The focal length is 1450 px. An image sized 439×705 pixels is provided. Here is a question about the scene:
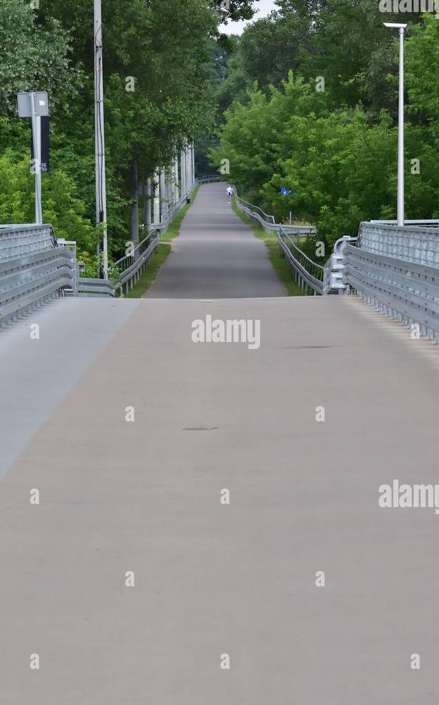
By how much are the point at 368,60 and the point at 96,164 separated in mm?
20633

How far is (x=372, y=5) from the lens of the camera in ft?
178

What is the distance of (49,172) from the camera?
4234 cm

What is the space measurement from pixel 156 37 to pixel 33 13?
16.2 feet

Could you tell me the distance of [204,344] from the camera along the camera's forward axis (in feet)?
61.7

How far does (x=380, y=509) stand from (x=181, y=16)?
44.5 metres

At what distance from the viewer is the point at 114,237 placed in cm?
5752

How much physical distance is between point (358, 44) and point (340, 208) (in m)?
9.63

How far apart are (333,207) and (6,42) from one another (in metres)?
16.4

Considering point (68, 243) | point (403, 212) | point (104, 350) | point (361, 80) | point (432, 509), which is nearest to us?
point (432, 509)

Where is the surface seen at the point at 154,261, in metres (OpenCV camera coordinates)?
(-2.98, -4.15, 66.35)

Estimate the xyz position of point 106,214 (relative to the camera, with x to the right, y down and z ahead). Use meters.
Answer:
(-3.72, -4.52, 47.58)

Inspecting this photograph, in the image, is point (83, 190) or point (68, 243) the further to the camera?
point (83, 190)

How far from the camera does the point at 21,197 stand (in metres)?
37.8

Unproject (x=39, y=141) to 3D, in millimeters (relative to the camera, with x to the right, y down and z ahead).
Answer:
(-3729, -4365, 29967)

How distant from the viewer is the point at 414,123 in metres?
59.4

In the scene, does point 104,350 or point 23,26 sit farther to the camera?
point 23,26

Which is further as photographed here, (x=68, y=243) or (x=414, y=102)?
(x=414, y=102)

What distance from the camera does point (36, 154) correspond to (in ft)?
98.3

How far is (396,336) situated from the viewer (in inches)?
775

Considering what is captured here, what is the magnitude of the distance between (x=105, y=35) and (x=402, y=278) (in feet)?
97.6

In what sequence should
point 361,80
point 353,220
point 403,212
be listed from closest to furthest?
1. point 403,212
2. point 353,220
3. point 361,80

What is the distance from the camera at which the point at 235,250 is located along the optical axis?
74.2 metres
